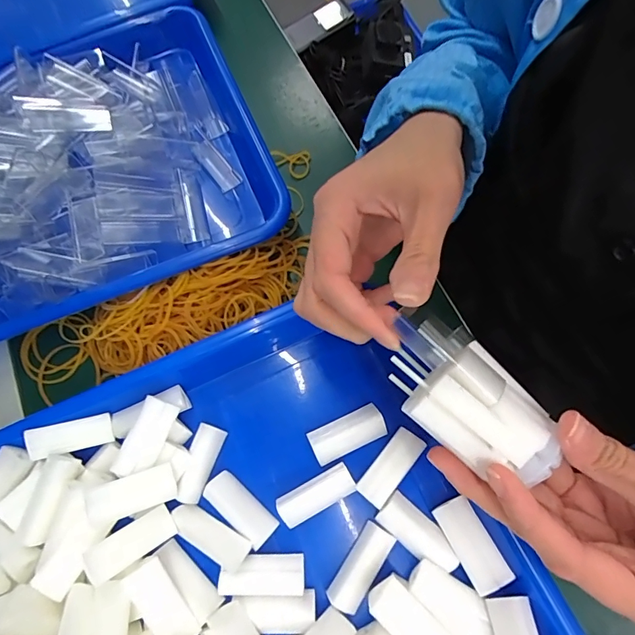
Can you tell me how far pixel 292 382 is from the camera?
0.269 metres

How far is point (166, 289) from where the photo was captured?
0.901ft

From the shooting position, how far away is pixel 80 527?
0.674 ft

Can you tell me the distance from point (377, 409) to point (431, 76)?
192 millimetres

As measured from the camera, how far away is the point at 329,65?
69.0 cm

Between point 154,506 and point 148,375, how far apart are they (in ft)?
0.249

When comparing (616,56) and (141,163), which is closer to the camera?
(616,56)

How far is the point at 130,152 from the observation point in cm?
30.8

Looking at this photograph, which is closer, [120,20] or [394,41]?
[120,20]

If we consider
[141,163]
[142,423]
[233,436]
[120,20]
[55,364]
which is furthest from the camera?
[120,20]

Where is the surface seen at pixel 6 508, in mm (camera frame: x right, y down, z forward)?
(-174, 107, 218)

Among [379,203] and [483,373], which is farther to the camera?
[379,203]

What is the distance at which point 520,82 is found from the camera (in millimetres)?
250

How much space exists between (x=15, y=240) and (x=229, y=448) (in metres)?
0.208

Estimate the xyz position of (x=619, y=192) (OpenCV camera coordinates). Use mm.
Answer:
(132, -54, 192)

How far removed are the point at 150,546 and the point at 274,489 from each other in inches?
2.86

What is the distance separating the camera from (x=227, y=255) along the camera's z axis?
0.913 ft

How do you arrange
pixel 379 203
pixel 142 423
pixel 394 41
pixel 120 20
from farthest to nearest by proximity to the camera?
pixel 394 41 → pixel 120 20 → pixel 142 423 → pixel 379 203

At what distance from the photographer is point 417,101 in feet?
0.770

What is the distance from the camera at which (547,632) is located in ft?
0.652

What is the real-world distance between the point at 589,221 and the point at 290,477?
205mm

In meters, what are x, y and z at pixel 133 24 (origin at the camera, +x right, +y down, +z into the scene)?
(-0.158, -0.248, 0.359)

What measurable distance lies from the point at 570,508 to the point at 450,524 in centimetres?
6.2
